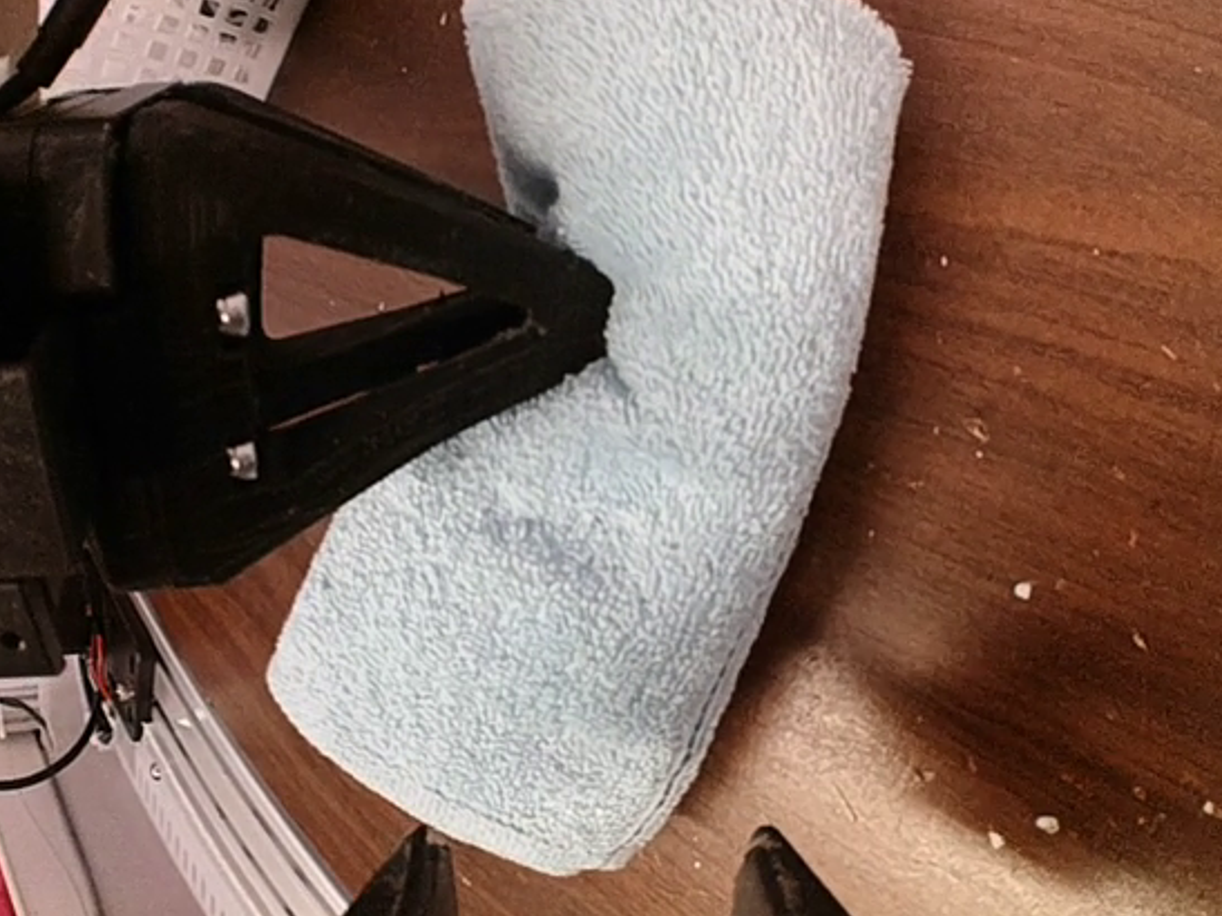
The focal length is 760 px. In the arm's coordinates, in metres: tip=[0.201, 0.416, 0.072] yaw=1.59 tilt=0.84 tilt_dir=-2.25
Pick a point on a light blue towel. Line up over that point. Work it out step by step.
Light blue towel: pixel (526, 622)
Spot straight below the gripper: (784, 757)
Offset right in the picture ~ -0.031 m
Offset up in the picture ~ 0.030 m
Picture right, in the arm's axes = (cos(yaw), sin(yaw)) = (cos(1.59), sin(1.59)) = (-0.019, 1.000)
Picture up, in the arm's axes = (-sin(yaw), cos(yaw)) = (-1.000, -0.019)
Move = offset right * picture right + offset up * picture up = -0.031 * (-0.019, 1.000) + 0.030 * (-1.000, -0.019) = (-0.029, -0.032) m
Goal = tip + move = (0.201, 0.416) + (-0.029, -0.032) = (0.172, 0.384) m
Length of the move = sqrt((-0.029)**2 + (-0.032)**2) = 0.043 m
Lined up to begin with (within 0.02 m)? 0.043 >= 0.02, so no
